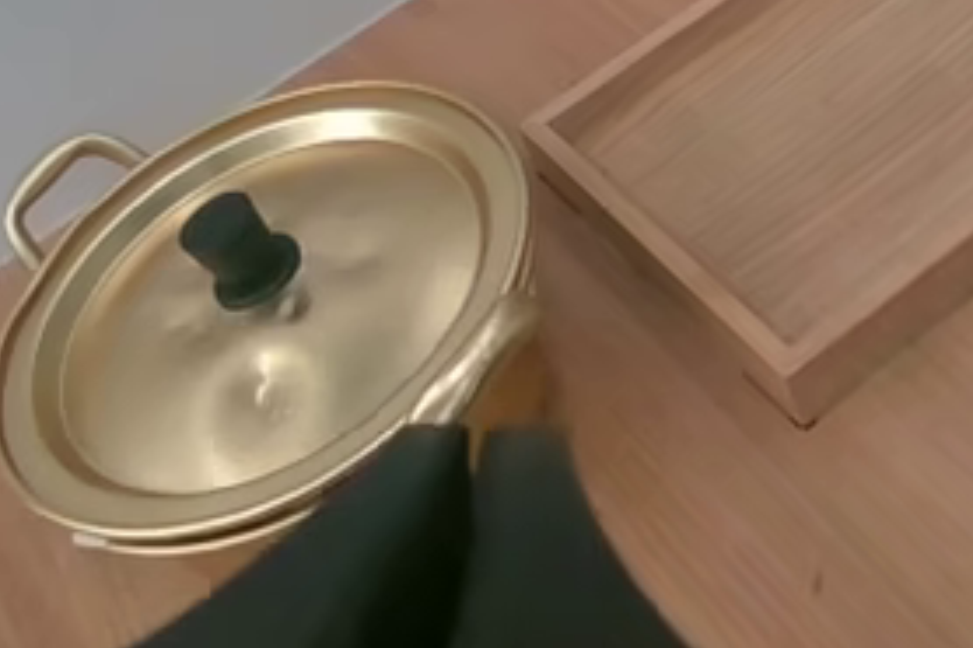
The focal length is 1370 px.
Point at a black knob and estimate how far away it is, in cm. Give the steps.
Location: (246, 257)
Opposite edges: (197, 213), (276, 292)
Size in the image = √((276 − 197)² + (292 − 213)²) = 112 px
Actual size ≈ 3.2 cm
Depth = focal length × actual size ÷ size in the image = 1370 × 3.2 ÷ 112 = 39.1 cm
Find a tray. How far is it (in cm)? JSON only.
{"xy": [838, 148], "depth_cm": 46.2}
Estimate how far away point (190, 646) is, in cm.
7.8
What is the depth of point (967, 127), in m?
0.451
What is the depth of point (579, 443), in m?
0.419
